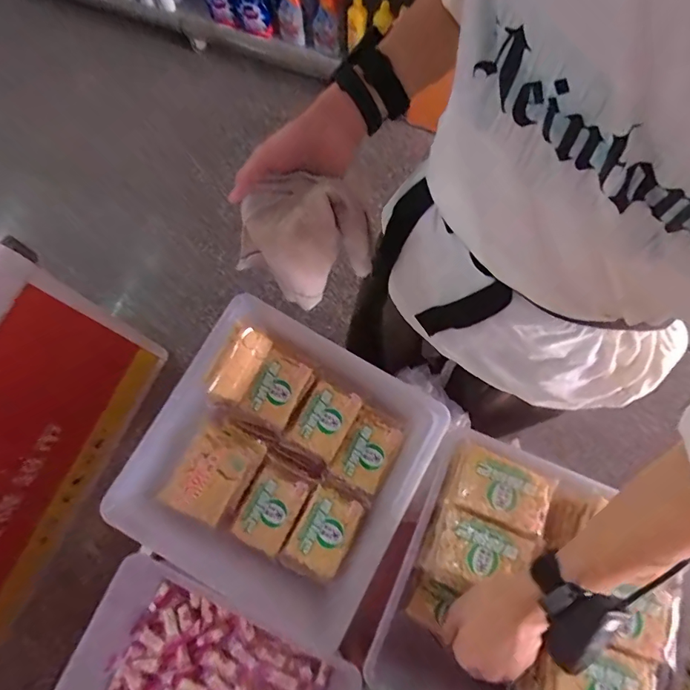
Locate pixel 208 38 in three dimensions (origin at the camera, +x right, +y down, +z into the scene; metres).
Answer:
(-0.623, -1.392, 1.994)

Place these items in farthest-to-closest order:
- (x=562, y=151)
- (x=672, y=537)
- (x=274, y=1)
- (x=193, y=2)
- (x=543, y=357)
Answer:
(x=193, y=2)
(x=274, y=1)
(x=543, y=357)
(x=672, y=537)
(x=562, y=151)

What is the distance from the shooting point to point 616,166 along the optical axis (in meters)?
0.232

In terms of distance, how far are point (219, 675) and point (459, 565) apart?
0.323 m

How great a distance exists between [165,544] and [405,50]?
0.612 metres

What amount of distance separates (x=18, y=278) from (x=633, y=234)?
97.1cm

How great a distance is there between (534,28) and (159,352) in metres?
1.442

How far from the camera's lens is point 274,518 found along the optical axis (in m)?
0.564

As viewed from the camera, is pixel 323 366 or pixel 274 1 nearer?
pixel 323 366

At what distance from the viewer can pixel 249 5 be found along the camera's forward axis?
1613 mm

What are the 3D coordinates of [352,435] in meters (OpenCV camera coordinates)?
(0.011, 0.125, 0.604)

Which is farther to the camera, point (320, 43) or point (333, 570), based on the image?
point (320, 43)

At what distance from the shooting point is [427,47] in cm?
43.1

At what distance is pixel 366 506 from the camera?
57.5 centimetres

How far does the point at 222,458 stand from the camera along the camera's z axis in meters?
0.548

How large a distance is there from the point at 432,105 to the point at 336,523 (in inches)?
19.63

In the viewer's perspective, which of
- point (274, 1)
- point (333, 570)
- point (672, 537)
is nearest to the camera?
point (672, 537)

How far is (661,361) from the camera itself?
16.50 inches

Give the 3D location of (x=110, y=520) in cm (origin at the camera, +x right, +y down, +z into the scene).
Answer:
(-26.8, 20.1, 50.3)

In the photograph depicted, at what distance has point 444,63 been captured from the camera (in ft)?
1.454

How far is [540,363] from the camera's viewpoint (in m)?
0.441

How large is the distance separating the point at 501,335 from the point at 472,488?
189 mm

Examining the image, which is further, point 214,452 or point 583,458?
point 583,458
